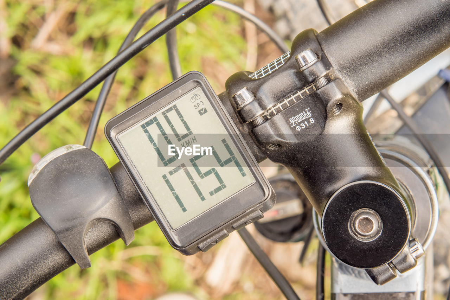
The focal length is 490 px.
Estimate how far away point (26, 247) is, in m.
0.19
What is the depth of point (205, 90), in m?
0.19
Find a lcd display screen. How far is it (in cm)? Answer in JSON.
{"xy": [186, 158], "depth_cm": 18.9}
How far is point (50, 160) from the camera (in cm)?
19.2
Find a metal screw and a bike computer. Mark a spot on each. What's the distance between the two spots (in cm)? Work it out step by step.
Metal screw: pixel (365, 224), depth ≈ 18.2 cm
Bike computer: pixel (190, 165), depth ≈ 19.0 cm
Difference in the image plane ≈ 7.0 cm
Depth difference = 19.0 − 18.2 = 0.8 cm
Straight-line distance = √(difference in the image plane² + depth difference²) = √(7.0² + 0.8²) = 7.0 cm
